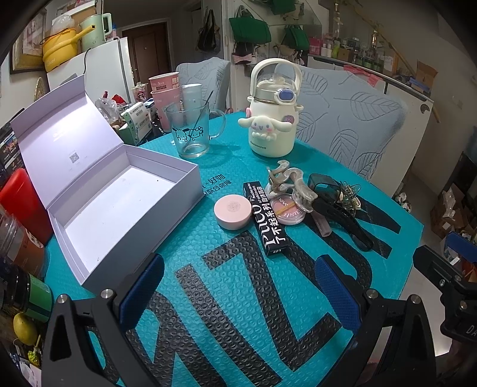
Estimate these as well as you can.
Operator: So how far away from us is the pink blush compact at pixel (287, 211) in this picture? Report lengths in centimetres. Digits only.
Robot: 25
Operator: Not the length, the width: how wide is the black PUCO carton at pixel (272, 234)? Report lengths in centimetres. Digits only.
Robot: 3
